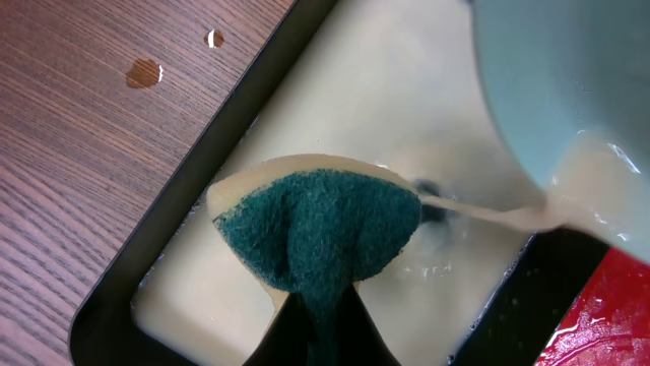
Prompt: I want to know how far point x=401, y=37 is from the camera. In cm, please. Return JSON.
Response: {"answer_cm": 18.6}

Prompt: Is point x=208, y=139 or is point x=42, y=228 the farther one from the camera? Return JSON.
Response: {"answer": "point x=42, y=228"}

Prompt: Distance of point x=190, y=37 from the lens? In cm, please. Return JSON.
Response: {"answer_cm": 18.0}

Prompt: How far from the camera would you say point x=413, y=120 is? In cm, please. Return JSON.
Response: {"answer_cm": 18.8}

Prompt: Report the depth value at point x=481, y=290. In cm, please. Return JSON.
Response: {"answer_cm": 19.2}

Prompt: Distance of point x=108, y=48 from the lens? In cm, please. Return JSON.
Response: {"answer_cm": 17.6}

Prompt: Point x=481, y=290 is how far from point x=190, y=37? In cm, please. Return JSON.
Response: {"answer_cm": 22.0}

